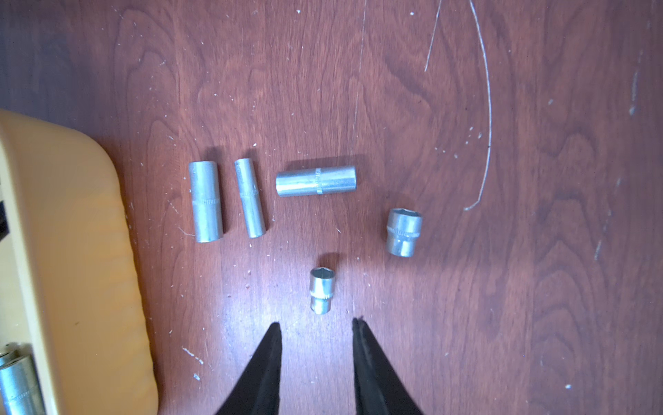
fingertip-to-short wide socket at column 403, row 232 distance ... 6.5 centimeters.
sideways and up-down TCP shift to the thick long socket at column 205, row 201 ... Left: 7.4 centimeters, then up: 2.5 centimeters.
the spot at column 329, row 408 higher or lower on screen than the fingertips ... Lower.
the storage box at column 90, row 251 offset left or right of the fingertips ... Left: 13.4 centimeters.
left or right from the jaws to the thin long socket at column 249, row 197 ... Left.
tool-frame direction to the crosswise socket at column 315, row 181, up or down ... Up.
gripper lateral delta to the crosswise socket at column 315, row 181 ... Left: 0.6 centimeters.
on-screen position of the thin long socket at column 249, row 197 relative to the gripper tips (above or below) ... Above.
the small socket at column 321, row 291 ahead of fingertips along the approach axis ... 3.9 centimeters.
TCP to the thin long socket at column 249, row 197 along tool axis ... 6.9 centimeters.
